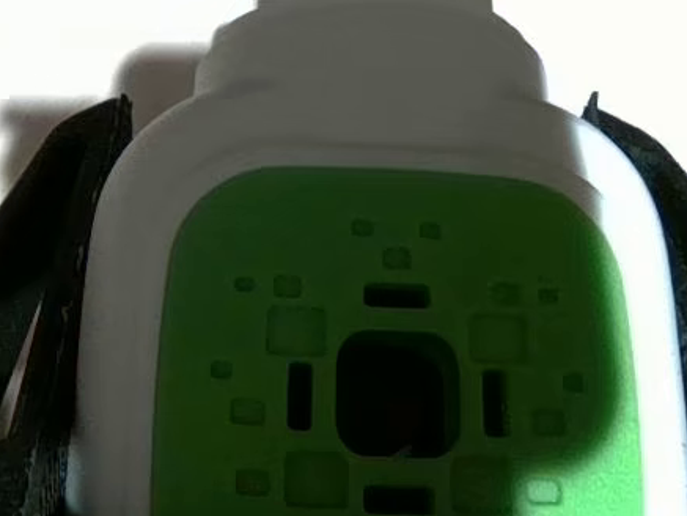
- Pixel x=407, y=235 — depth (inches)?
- Roughly 3 in.
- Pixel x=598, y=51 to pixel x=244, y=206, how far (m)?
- Roughly 0.14 m.
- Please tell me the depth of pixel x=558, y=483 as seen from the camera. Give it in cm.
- Roughly 8 cm.
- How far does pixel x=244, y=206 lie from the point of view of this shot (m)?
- Roughly 0.08 m.
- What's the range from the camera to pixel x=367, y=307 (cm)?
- Roughly 8 cm.
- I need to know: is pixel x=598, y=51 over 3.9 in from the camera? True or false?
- True.
